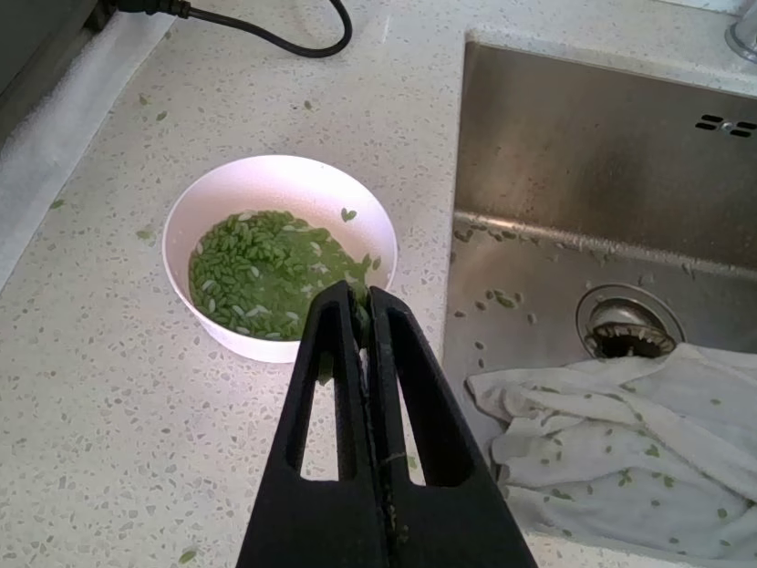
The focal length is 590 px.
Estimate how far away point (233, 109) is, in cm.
44.0
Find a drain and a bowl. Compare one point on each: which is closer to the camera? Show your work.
Drain: pixel (627, 325), depth ~ 62.7 cm
Bowl: pixel (299, 185), depth ~ 35.7 cm
Compare the depths: 35.7 < 62.7
Closer: bowl
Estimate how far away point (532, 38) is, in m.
0.507
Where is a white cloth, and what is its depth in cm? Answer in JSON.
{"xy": [677, 457], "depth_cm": 52.2}
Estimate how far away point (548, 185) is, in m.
0.638
